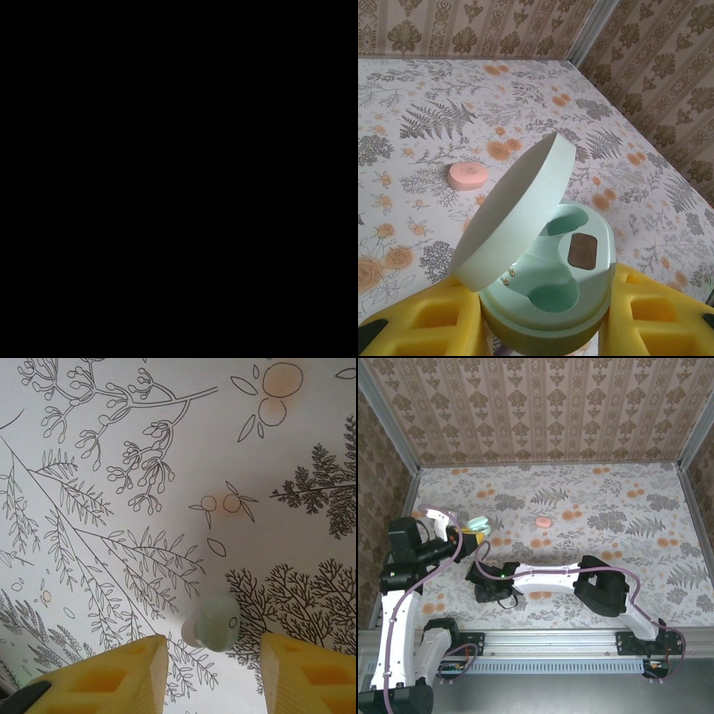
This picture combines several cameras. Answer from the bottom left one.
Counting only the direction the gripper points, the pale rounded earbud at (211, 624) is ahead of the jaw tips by 0.4 in.
